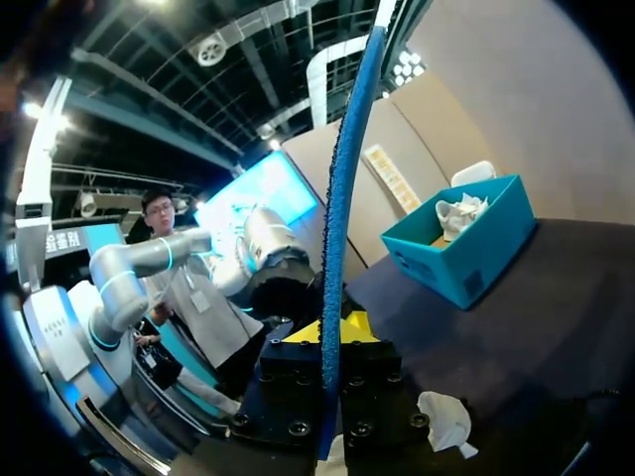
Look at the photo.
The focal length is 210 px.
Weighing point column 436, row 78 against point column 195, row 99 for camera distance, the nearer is point column 436, row 78.
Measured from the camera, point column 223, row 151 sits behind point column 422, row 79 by 3.51 m.
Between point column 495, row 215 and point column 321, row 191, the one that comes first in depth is point column 495, row 215.
